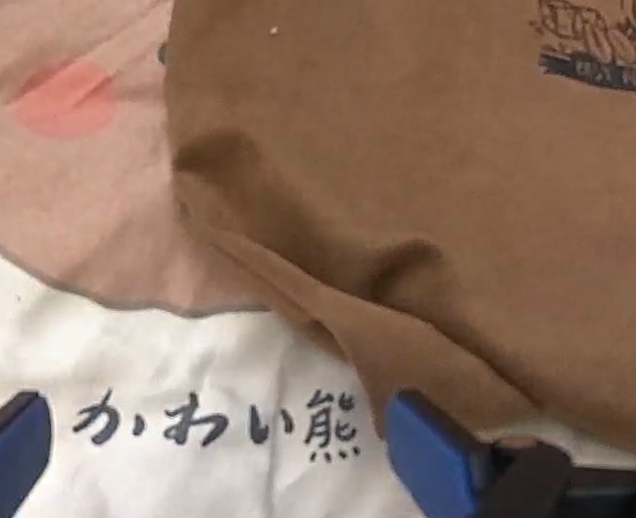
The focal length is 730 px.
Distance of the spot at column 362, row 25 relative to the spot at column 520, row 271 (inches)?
4.4 in
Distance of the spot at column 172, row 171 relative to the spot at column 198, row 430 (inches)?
3.5 in
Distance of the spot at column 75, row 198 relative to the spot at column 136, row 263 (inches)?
1.2 in
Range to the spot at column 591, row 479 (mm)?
96 mm
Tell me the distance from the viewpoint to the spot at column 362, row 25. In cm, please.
27.1 cm
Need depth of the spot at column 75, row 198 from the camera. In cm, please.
23.6 cm
